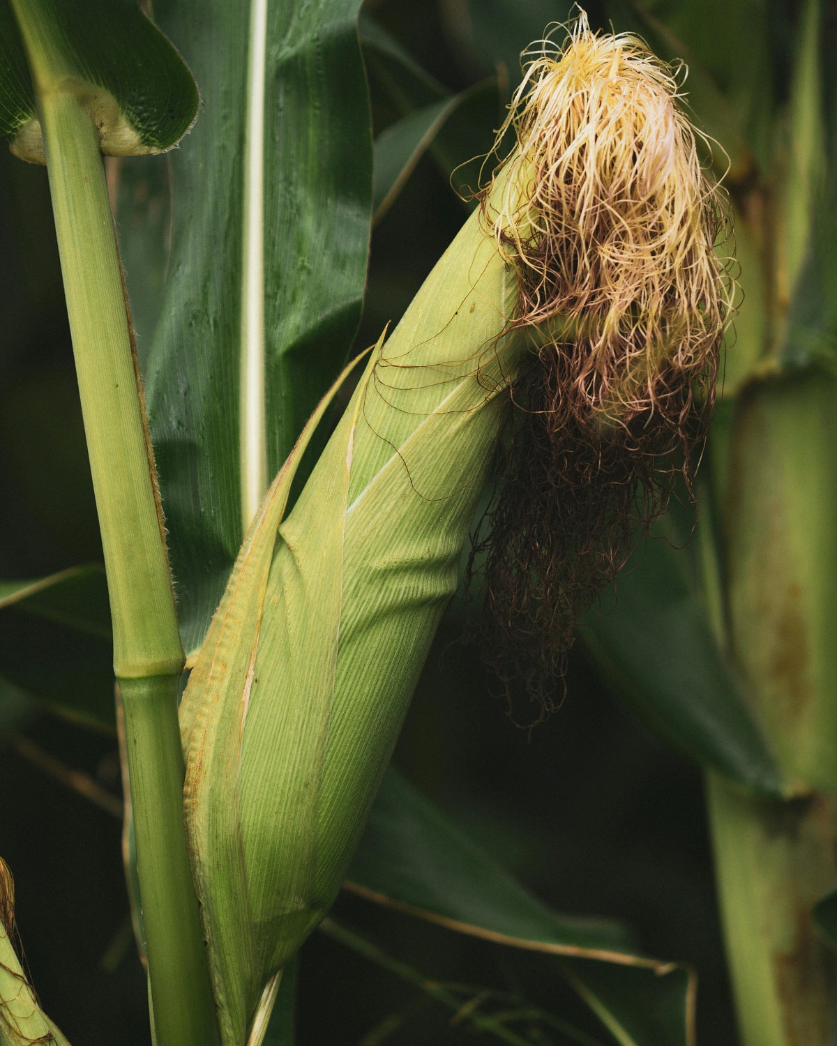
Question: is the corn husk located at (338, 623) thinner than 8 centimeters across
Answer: Yes.

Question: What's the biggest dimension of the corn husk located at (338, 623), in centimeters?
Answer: That's around 21.1 centimeters.

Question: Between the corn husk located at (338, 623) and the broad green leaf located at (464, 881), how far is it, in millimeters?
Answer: ~149 millimeters

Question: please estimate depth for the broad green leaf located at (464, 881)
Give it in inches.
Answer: Maybe 14.2 inches.

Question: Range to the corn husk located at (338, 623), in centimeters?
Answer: Roughly 25.5 centimeters from the viewpoint.

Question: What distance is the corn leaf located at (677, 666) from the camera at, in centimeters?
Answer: 35.5 centimeters, roughly.

